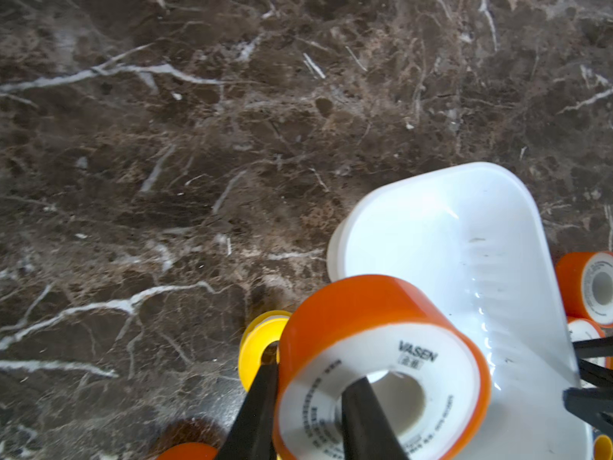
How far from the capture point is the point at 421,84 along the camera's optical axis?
0.830ft

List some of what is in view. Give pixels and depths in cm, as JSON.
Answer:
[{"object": "box", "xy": [442, 222], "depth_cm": 22.9}, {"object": "spool", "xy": [374, 339], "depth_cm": 7.5}]

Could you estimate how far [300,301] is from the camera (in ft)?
0.715

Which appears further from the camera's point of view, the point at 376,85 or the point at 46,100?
the point at 376,85

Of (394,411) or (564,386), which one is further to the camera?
(564,386)

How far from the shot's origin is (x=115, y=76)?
0.198 metres

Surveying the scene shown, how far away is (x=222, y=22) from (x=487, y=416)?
1.266 feet

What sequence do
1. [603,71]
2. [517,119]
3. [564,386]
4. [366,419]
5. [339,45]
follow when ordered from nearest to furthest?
1. [366,419]
2. [564,386]
3. [339,45]
4. [517,119]
5. [603,71]

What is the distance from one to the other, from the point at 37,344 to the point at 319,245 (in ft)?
0.694

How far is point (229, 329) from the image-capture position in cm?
20.6

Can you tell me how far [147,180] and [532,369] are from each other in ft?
1.089

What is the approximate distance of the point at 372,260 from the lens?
223mm

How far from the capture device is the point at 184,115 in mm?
207

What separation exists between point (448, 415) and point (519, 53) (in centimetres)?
36.0

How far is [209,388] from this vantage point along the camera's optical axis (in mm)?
201

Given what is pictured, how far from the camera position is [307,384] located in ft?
0.252

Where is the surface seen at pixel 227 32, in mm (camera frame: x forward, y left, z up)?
(217, 66, 155)

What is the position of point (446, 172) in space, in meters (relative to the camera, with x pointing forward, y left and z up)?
(0.190, -0.104, 0.040)
